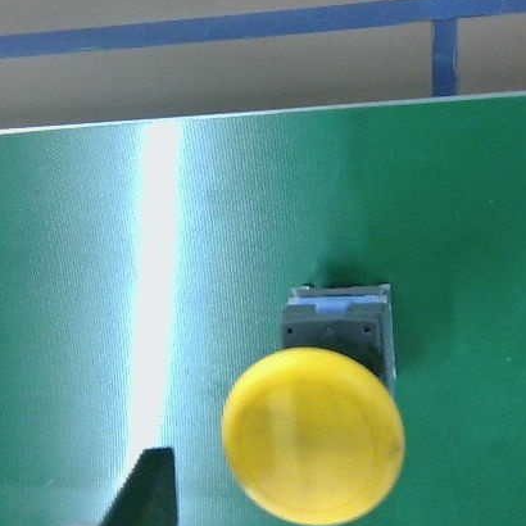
Looking at this frame, should the TCP go left to align with the yellow-capped button?
yes
